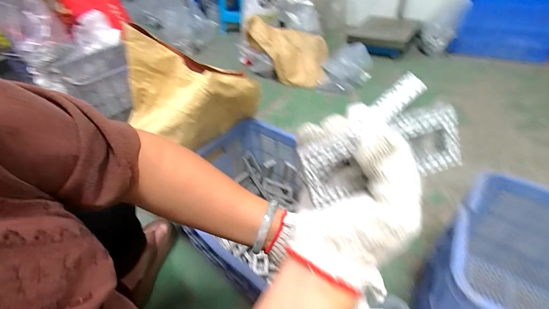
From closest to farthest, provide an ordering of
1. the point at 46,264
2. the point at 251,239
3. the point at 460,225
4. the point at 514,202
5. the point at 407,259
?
the point at 46,264
the point at 251,239
the point at 460,225
the point at 514,202
the point at 407,259

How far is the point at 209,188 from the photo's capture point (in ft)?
0.94

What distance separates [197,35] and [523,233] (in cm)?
226.3

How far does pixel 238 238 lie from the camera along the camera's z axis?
0.29 m

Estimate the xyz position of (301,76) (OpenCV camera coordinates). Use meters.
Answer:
(0.156, -0.446, 1.425)

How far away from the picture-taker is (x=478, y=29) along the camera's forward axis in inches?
56.98

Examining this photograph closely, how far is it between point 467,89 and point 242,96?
1290 millimetres

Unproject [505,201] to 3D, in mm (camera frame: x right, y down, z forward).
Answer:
(538, 110, 580)

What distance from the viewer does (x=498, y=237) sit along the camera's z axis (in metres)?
0.62

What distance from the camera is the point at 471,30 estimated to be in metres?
1.47

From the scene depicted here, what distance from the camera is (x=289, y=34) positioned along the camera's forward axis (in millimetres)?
1432

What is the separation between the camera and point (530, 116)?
1.08 m

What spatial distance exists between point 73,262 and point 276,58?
4.678 ft

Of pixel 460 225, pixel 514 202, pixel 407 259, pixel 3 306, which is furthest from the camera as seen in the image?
pixel 407 259

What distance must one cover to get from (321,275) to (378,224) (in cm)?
5.3

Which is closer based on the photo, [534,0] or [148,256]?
[148,256]

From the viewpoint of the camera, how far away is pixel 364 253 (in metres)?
0.16

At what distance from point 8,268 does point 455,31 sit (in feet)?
6.62

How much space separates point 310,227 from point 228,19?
253.8cm

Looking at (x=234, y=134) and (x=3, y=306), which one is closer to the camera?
(x=3, y=306)

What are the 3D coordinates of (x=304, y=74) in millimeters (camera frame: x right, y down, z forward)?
(169, -455, 1419)

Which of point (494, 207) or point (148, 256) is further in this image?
point (148, 256)

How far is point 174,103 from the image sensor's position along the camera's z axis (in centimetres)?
68.6
